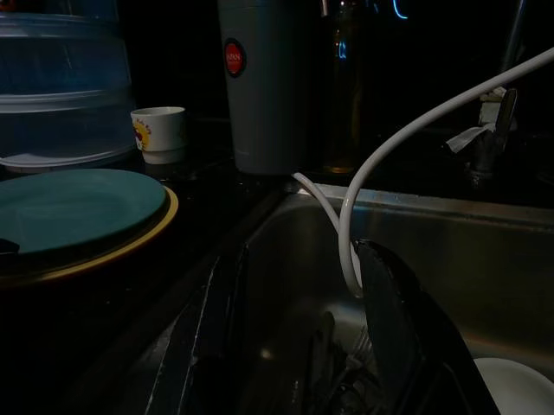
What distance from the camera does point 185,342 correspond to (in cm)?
6.7

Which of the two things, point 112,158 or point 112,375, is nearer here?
point 112,375

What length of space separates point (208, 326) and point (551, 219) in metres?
0.467

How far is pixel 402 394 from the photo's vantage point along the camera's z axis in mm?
68

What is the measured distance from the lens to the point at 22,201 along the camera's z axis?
1.235ft

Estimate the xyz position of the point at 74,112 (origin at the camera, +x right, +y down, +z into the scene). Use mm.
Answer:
(-308, -134, 533)

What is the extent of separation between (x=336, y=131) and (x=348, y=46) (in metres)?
0.108

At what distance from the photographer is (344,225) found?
333mm

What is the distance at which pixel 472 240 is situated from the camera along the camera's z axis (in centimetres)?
43.1

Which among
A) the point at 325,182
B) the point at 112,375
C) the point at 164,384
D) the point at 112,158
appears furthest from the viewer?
the point at 112,158

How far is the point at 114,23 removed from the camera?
1.827 feet

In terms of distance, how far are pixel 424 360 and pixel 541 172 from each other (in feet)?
1.629

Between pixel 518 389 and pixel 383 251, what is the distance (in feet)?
1.264

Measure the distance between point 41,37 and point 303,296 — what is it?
1.674 feet

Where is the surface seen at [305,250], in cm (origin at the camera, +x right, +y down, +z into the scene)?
(4.0, 6.6, 47.1)

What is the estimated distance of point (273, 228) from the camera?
17.37 inches

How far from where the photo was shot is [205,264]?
0.330m

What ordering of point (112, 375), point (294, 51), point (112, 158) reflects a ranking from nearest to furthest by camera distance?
1. point (112, 375)
2. point (294, 51)
3. point (112, 158)

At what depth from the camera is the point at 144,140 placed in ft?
1.776

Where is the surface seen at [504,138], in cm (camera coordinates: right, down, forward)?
(25.7, -7.0, 39.4)

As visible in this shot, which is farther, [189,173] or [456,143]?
[189,173]

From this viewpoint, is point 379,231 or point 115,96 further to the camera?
point 115,96

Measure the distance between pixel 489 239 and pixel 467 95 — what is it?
191mm
